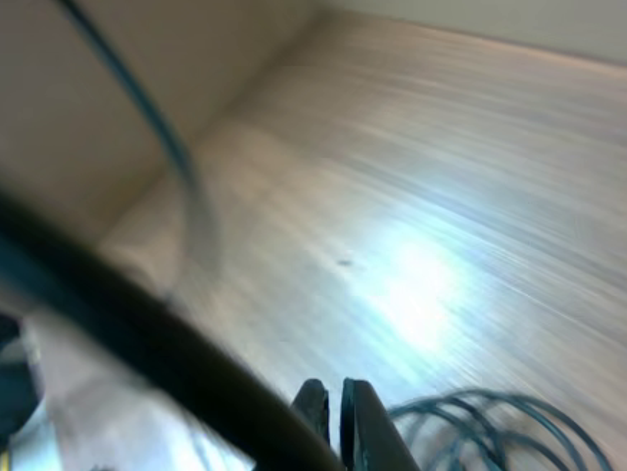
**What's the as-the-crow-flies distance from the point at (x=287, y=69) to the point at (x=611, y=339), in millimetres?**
They're about 673 millimetres apart.

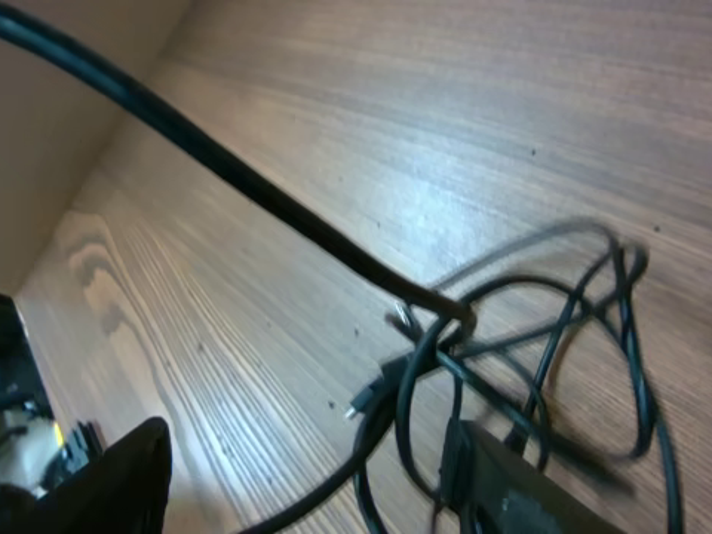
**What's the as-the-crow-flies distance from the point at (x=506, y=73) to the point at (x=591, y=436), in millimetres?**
They're about 292 millimetres apart.

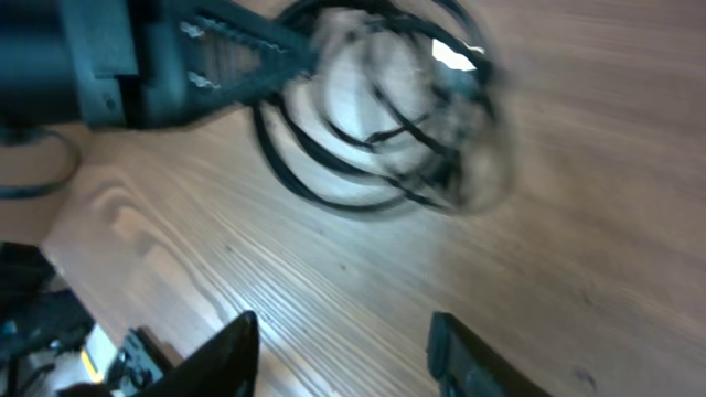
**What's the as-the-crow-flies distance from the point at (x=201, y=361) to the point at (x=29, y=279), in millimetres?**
They're about 2507 millimetres apart.

